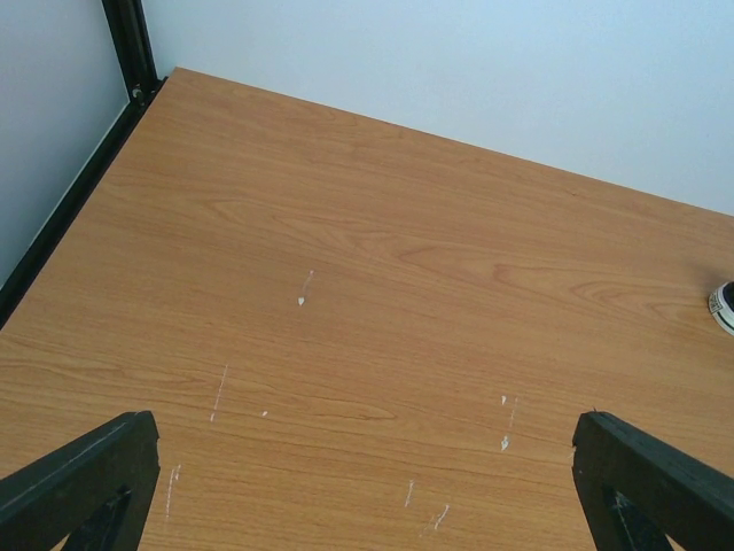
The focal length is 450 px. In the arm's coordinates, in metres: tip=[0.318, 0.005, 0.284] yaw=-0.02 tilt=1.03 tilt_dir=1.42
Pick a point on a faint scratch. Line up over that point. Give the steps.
Faint scratch: at (227, 364)
Spot straight below the gripper: (284, 533)
Error right in the image ≈ -0.058 m
Error up in the image ≈ 0.122 m
Image right, in the arm's axes = (cos(yaw), sin(yaw)) = (cos(-0.02), sin(-0.02)) = (1.000, -0.020)
Image up, in the arm's axes = (-sin(yaw), cos(yaw)) = (0.020, 1.000)
Move = error right × image right + error up × image up = -0.058 × (1.000, -0.020) + 0.122 × (0.020, 1.000) = (-0.056, 0.123) m
Goal = tip + move = (0.318, 0.005) + (-0.056, 0.123) = (0.262, 0.128) m
Length of the move = √((-0.056)² + 0.123²) = 0.135 m
Already lined up (within 0.02 m)? 0.135 ≥ 0.02, so no
